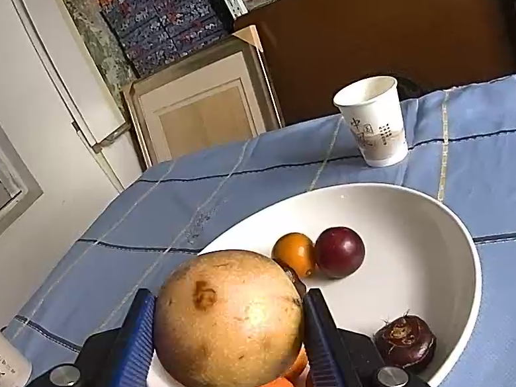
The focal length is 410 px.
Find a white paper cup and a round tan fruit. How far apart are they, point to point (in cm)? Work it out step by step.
White paper cup: pixel (369, 104), depth ≈ 38.6 cm
Round tan fruit: pixel (229, 307), depth ≈ 10.4 cm
Gap in the image plane ≈ 18.5 cm
Depth gap = 38.6 - 10.4 = 28.2 cm
Straight-line distance = sqrt(gap in the image plane^2 + depth gap^2) = sqrt(18.5^2 + 28.2^2) = 33.7 cm
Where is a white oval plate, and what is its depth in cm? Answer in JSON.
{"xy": [421, 257], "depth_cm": 28.3}
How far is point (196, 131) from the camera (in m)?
1.512
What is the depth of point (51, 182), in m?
1.446
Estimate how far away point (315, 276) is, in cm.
33.1
